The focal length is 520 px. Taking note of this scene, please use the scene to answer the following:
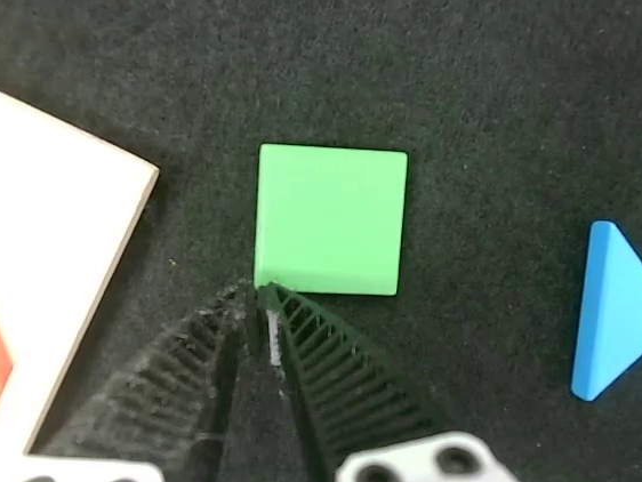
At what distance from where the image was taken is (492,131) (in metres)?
0.14

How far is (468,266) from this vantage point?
0.468 feet

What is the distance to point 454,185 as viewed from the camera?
5.46 inches

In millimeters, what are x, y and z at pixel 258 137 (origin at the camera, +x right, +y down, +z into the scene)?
(-16, -26, 130)

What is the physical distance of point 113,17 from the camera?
12.2 cm

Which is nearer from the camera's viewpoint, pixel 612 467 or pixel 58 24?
pixel 58 24

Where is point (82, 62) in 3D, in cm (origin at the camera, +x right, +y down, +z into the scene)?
(-5.7, -4.3, 12.2)

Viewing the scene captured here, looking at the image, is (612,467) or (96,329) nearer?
(96,329)

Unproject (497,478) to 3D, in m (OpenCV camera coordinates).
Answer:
(0.025, 0.034, 0.077)

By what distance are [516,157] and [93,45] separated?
0.364 ft

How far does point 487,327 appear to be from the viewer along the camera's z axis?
0.478 ft

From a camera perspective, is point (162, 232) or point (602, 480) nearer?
point (162, 232)

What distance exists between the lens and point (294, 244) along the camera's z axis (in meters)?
0.13

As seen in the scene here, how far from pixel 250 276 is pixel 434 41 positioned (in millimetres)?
76

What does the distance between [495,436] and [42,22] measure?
16.0cm

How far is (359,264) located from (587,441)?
88 mm

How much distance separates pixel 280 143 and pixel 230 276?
0.04 m

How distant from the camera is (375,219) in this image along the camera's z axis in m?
0.13

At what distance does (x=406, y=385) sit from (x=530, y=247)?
0.07 metres

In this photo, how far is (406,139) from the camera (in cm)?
13.5

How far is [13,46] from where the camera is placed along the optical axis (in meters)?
0.12
